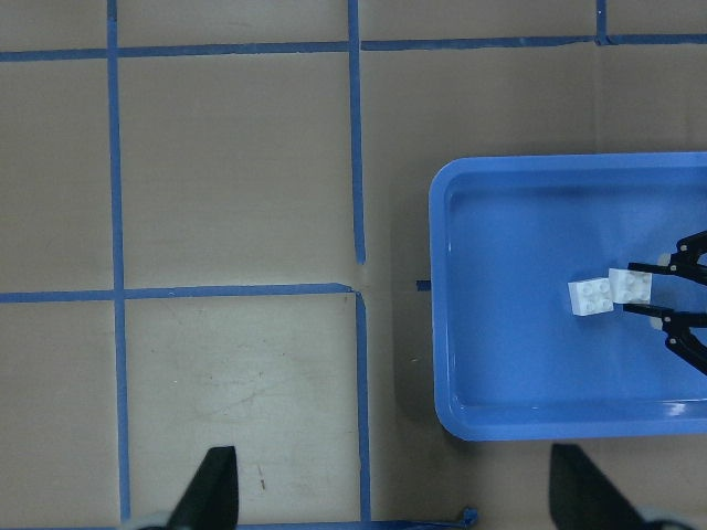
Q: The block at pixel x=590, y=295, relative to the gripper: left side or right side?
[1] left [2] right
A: [2] right
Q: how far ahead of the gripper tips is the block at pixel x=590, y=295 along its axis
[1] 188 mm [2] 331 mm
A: [2] 331 mm
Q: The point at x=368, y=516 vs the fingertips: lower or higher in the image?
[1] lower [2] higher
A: [1] lower
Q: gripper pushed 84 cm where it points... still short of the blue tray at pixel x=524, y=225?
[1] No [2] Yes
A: [1] No
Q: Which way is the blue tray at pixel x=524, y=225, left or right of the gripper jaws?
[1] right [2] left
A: [1] right
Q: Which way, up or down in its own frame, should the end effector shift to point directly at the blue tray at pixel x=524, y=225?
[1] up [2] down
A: [1] up
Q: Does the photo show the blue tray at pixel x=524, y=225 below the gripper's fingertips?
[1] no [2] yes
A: [1] no
